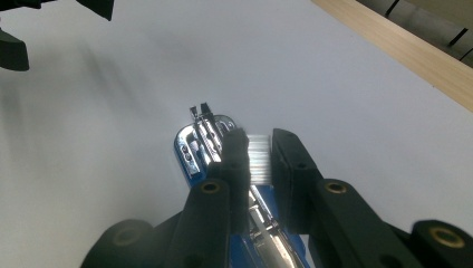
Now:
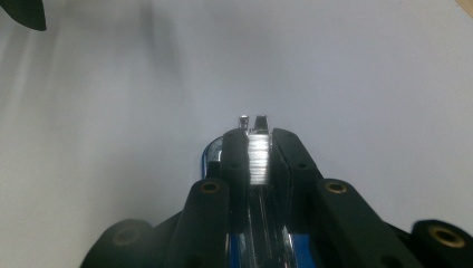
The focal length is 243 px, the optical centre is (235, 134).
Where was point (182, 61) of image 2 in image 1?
[135, 90]
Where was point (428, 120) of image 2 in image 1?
[311, 78]
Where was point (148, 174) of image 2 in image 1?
[140, 170]
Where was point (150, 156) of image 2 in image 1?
[136, 159]
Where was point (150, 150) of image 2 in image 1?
[135, 155]
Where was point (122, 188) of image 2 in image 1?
[124, 185]
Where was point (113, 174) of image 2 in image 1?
[114, 179]
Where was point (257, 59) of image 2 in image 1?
[190, 73]
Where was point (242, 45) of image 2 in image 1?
[176, 66]
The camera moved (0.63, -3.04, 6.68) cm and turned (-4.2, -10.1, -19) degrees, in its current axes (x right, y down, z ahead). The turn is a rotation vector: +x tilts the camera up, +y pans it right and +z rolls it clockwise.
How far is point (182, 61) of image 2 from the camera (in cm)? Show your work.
In image 1: (135, 90)
Lens distortion: small
Corrected for the turn = (135, 90) rotated by (4.2, 10.1, 19) degrees = (202, 52)
Disparity in x = 202 - 182 = 20 px
Pixels from centre = 202 - 235 = -33 px
Depth = (focal length × move right - pixels from centre × move ahead) / disparity = (243 × 0.63 - (-33) × 6.68) / 20 = (153.09 - (-220.44)) / 20 = 373.53 / 20 = 18.7 cm
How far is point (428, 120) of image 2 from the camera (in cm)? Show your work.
In image 1: (311, 78)
Lens distortion: small
Corrected for the turn = (311, 78) rotated by (4.2, 10.1, 19) degrees = (382, 92)
Disparity in x = 382 - 428 = -46 px
Pixels from centre = 382 - 235 = 147 px
Depth = (focal length × move right - pixels from centre × move ahead) / disparity = (243 × 0.63 - 147 × 6.68) / (-46) = (153.09 - 981.96) / (-46) = -828.87 / (-46) = 18.0 cm
